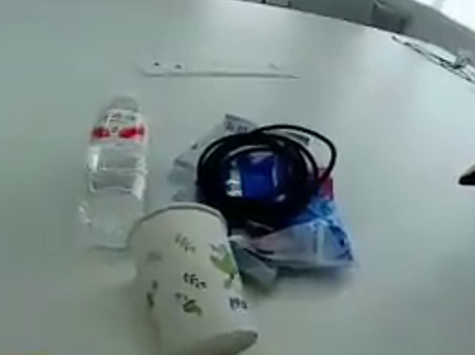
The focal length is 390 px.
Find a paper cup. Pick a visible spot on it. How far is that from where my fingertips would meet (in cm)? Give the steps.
Where the fingertips would meet: pixel (261, 340), depth ≈ 12.4 cm
Paper cup: pixel (189, 281), depth ≈ 20.3 cm
Ahead = object depth − fingertip depth = 20.3 − 12.4 = 7.9 cm
Right of the fingertips ≈ -4.0 cm
Down from the fingertips ≈ -0.1 cm
Distance = √(ahead² + right² + down²) = √(7.9² + (-4.0)² + (-0.1)²) = 8.9 cm
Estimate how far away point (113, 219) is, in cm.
27.2
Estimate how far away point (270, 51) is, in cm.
79.4
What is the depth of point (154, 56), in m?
0.594
